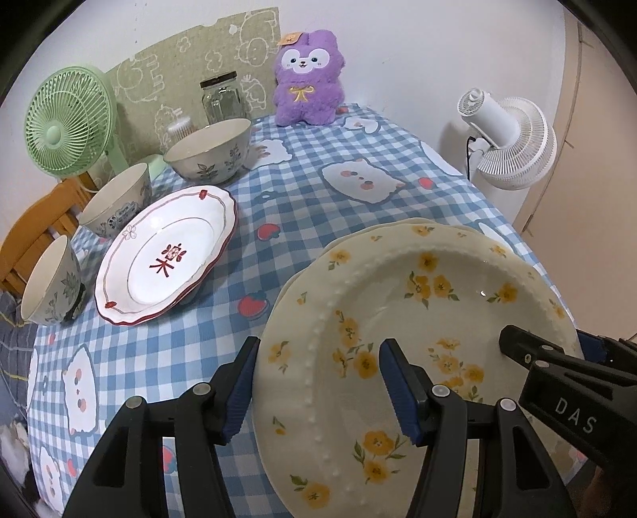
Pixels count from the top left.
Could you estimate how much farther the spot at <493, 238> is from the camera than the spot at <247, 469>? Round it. 9 centimetres
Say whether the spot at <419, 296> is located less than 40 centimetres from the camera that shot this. Yes
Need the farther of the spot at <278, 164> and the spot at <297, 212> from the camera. The spot at <278, 164>
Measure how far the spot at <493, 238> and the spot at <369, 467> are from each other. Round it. 23 centimetres
